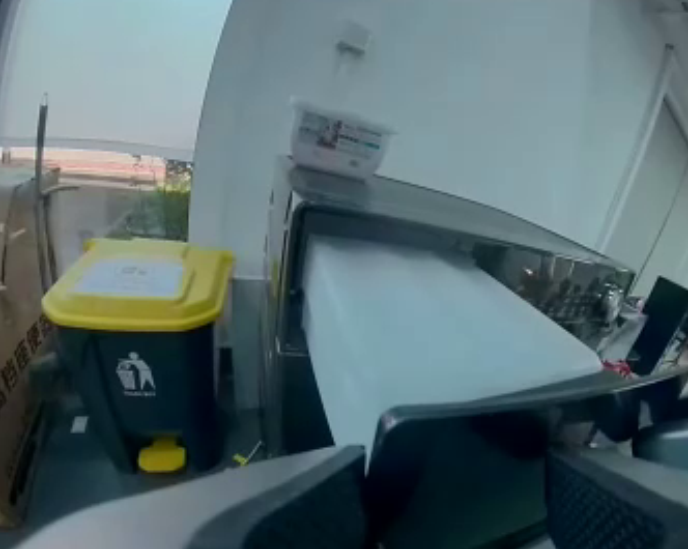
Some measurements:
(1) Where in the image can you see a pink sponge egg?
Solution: This image doesn't seem to have a pink sponge egg in it.
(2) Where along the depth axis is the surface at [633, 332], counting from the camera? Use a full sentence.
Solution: The scene depth at the surface at [633, 332] is 130.8 cm.
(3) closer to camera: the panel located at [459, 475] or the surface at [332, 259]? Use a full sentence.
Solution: Measured from the camera, the closer of the panel located at [459, 475] and the surface at [332, 259] is the panel located at [459, 475].
